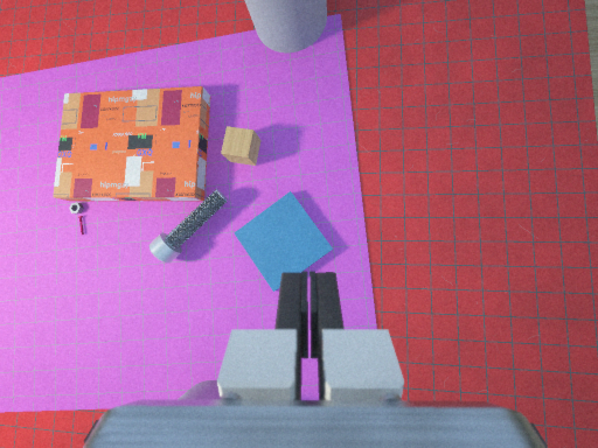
> I'm wondering how far the nut seen at x=78, y=207 is from the box seen at x=133, y=145.
A. 5 centimeters B. 11 centimeters
B.
> Is the cube seen at x=241, y=146 nearer than 50 centimeters to the camera or not?
A. Yes B. No
A.
> Guess how far the box seen at x=133, y=145 is from the lens.
A. 116 centimeters B. 37 centimeters C. 21 centimeters D. 65 centimeters
B.
> How far away does the tile seen at x=283, y=240 sit from the point where this was shot?
A. 9 centimeters B. 4 centimeters C. 34 centimeters D. 17 centimeters
C.
> How far is the nut seen at x=78, y=207 from where the picture was taken?
A. 18 centimeters B. 39 centimeters
B.
> what depth is the bolt seen at x=188, y=226 at
A. 17 centimeters B. 71 centimeters C. 35 centimeters D. 144 centimeters
C.
> Looking at this photo, what's the depth of pixel x=153, y=315?
A. 22 centimeters B. 37 centimeters
B.
> Pixel x=70, y=151 closer than 20 centimeters to the lens?
A. Yes B. No
B.
